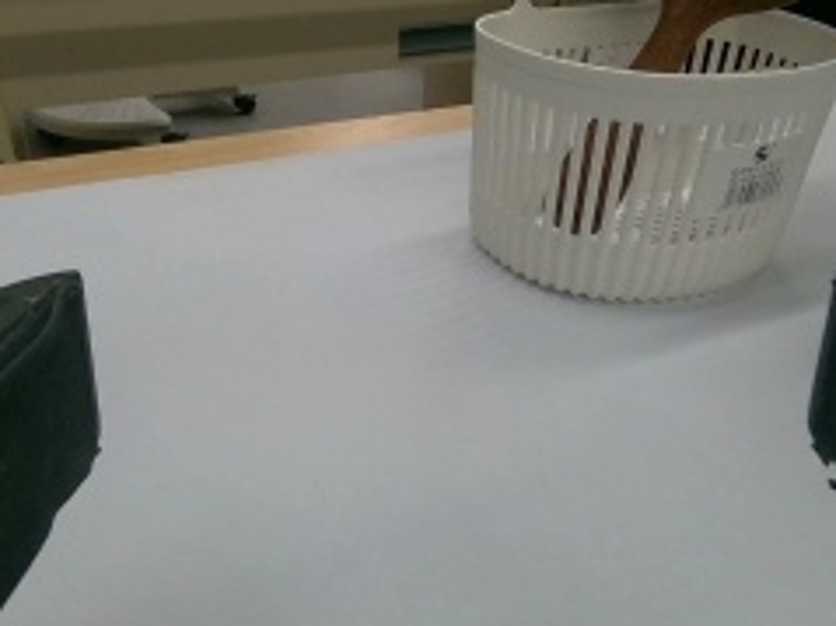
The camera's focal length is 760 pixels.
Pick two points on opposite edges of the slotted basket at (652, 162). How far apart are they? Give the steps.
Real size ≈ 15.3 cm
Edges: (482, 21), (793, 210)
Size in pixels = √((793 − 482)² + (210 − 21)²) = 364 px
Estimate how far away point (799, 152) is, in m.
0.301
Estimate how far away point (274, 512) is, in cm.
22.2
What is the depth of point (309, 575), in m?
0.203
